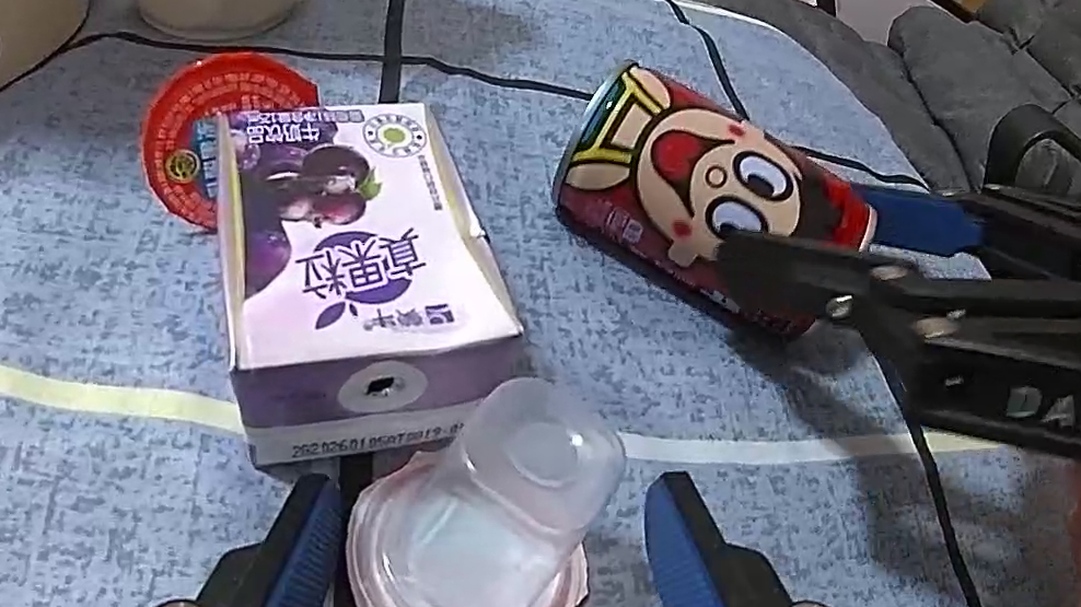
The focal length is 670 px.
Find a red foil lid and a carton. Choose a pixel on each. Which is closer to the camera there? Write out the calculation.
Red foil lid: at (211, 85), depth ~ 14.1 cm
Carton: at (369, 307), depth ~ 11.2 cm
Depths: 11.2 < 14.1
Answer: carton
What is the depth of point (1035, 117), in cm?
37.2
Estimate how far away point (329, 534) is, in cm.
11.1
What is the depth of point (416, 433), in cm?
13.0
